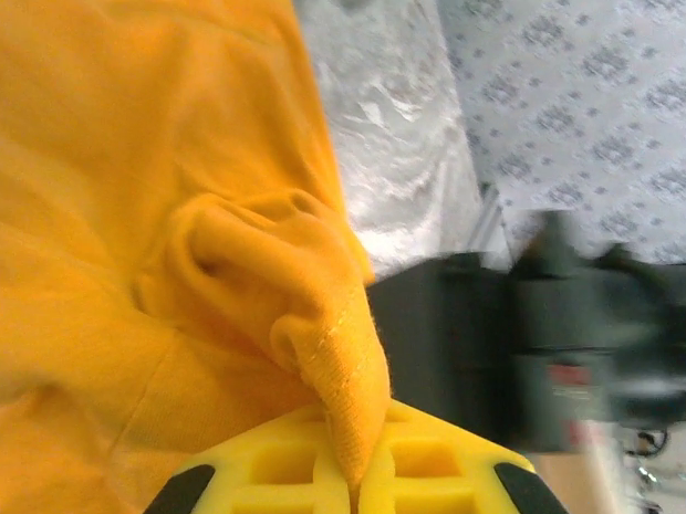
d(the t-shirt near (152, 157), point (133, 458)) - 11.8 centimetres
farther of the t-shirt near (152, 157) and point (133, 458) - The t-shirt near (152, 157)
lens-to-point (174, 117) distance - 18.7 centimetres
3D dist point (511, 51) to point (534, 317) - 57.1 centimetres
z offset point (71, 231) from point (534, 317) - 4.7 centimetres
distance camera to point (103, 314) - 15.8 centimetres
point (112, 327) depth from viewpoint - 15.7 centimetres
